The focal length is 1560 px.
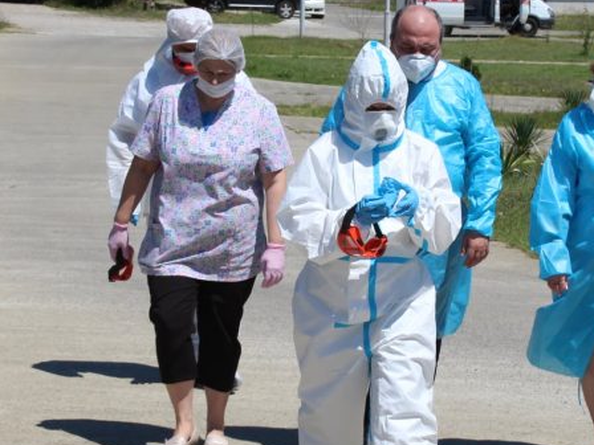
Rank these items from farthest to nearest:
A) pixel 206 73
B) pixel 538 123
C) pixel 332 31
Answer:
pixel 332 31 > pixel 538 123 > pixel 206 73

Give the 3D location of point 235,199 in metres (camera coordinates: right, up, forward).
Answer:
(-0.25, 0.09, 6.29)

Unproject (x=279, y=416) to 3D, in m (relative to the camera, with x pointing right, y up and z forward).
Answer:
(-0.08, -0.91, 7.33)

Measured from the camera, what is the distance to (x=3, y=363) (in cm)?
810

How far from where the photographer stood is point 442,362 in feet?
28.3

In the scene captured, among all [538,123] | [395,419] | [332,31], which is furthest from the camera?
[332,31]

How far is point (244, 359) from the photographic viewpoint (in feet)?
28.1

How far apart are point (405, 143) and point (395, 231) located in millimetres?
411

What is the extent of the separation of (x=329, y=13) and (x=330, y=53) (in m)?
23.2

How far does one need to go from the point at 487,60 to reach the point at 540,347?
3209cm

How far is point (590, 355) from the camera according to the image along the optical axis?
6359mm

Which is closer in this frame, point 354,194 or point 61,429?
point 354,194

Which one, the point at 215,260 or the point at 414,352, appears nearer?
the point at 414,352

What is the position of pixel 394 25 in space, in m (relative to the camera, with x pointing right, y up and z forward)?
(0.42, 0.84, 6.66)

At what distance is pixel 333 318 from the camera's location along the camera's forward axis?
5326 millimetres

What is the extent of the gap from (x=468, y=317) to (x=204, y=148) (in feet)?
13.5

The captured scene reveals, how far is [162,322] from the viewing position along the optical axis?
632cm

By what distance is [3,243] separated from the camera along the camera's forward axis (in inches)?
468

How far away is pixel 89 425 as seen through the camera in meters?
7.00

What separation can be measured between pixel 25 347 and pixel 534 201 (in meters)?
3.32

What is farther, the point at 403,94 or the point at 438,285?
the point at 438,285

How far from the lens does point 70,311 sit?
9.55 metres

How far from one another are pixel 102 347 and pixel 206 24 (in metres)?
2.19
